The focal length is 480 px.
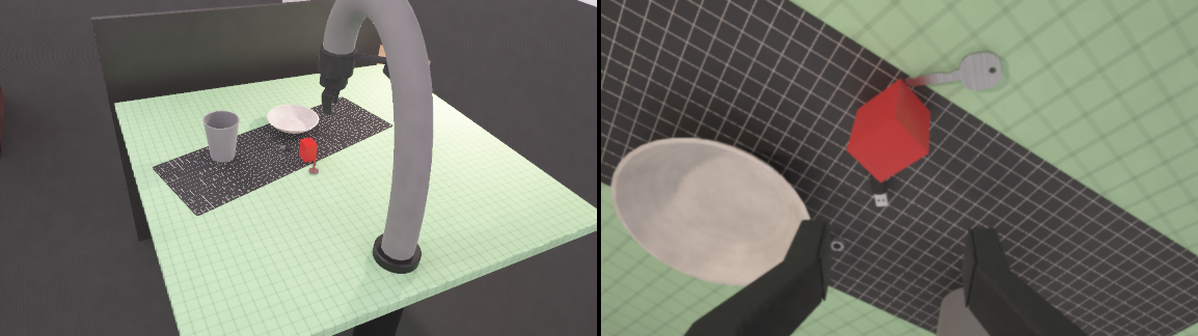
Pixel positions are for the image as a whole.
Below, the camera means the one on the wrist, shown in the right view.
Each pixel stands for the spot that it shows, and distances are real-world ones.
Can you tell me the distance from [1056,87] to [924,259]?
171 millimetres

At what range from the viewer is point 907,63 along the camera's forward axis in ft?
0.924

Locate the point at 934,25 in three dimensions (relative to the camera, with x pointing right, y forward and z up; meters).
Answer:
(0.019, 0.267, 0.079)

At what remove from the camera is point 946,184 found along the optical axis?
1.096 feet

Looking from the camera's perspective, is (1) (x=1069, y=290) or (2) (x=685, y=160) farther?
(1) (x=1069, y=290)

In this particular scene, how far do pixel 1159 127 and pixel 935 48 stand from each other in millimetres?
148

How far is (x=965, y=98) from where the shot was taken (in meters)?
0.293

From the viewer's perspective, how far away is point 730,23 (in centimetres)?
27.4

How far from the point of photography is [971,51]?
0.900ft

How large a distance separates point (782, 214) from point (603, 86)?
14.3cm

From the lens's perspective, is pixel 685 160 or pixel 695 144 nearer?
pixel 695 144

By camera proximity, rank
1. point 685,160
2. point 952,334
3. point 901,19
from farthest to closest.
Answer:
point 952,334 → point 685,160 → point 901,19

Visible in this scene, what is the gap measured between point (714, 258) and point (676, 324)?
14.1cm

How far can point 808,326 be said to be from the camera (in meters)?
0.451

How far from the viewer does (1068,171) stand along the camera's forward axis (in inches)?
12.61

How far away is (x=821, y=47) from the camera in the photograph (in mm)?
278

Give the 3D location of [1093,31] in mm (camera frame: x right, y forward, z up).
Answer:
(106, 262, 75)
